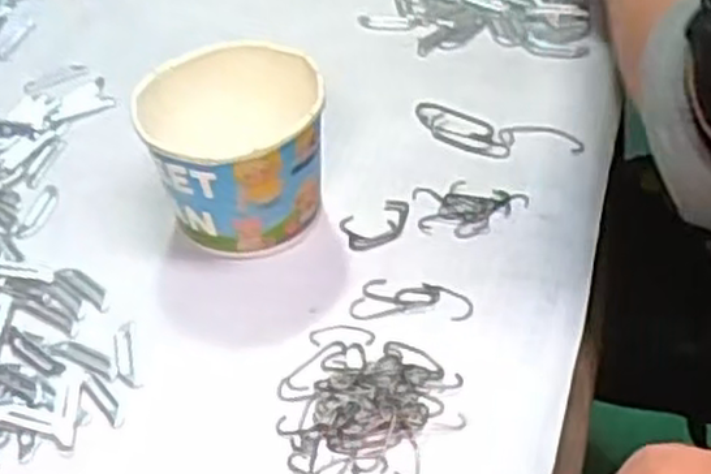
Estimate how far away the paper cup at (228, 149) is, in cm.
49.0
